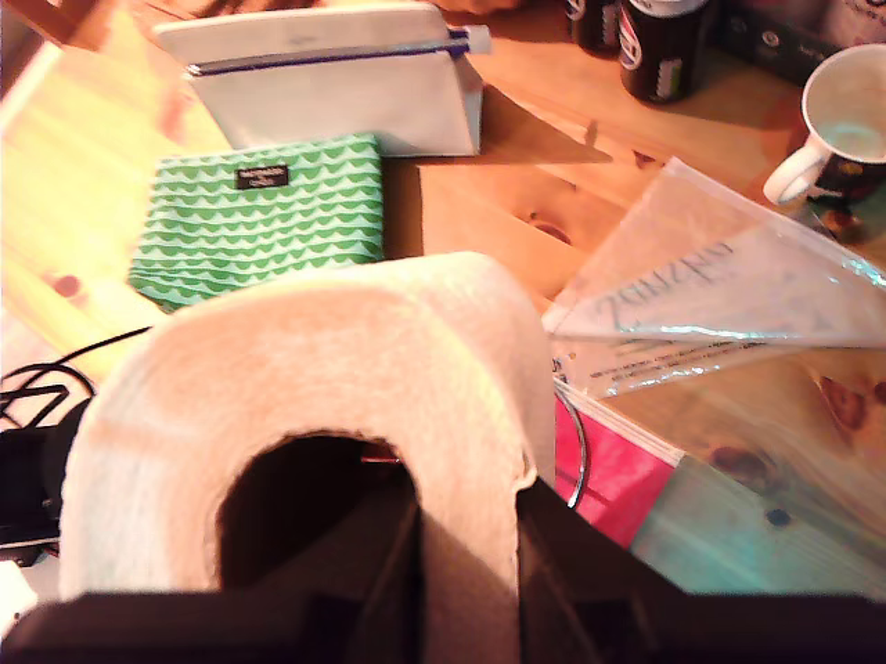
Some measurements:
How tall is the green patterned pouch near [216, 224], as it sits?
5.4 cm
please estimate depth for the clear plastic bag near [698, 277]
46.6 cm
